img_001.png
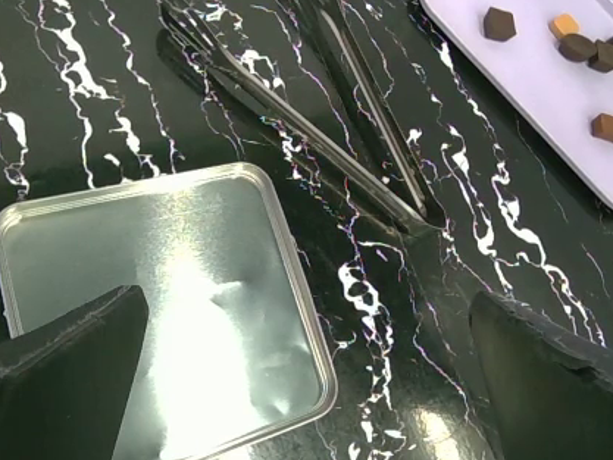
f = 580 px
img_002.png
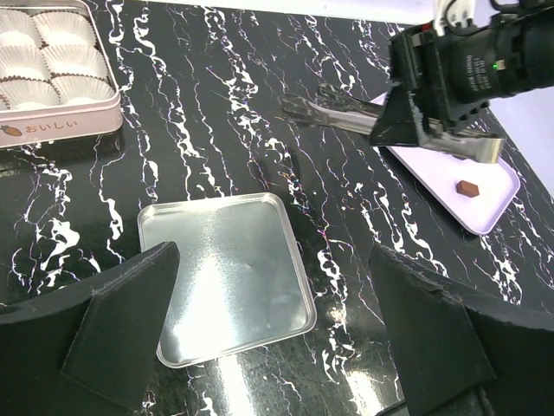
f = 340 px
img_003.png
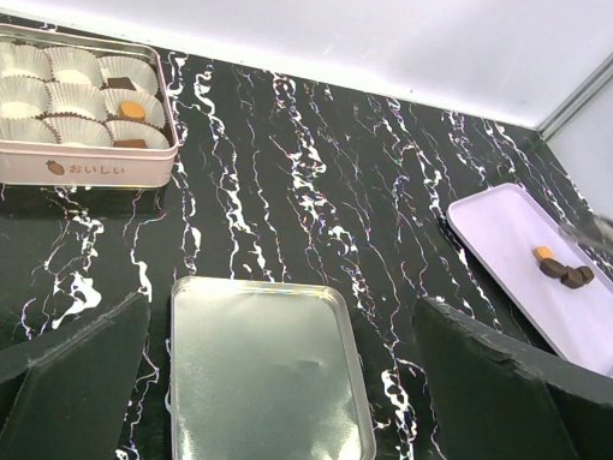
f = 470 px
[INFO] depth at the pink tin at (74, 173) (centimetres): 46.3
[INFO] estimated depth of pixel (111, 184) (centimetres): 49.1
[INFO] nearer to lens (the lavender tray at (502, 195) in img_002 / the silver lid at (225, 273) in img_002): silver lid
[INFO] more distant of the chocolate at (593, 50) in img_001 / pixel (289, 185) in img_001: chocolate at (593, 50) in img_001
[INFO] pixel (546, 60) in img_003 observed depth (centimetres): 90.5
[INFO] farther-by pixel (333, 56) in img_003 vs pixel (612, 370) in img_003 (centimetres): 17.0
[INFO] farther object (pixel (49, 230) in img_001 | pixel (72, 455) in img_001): pixel (49, 230) in img_001
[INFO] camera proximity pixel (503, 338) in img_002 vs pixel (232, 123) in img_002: pixel (503, 338) in img_002
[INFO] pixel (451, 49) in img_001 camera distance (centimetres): 53.9
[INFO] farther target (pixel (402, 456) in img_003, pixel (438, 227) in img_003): pixel (438, 227) in img_003
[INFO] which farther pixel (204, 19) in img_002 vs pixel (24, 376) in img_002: pixel (204, 19) in img_002
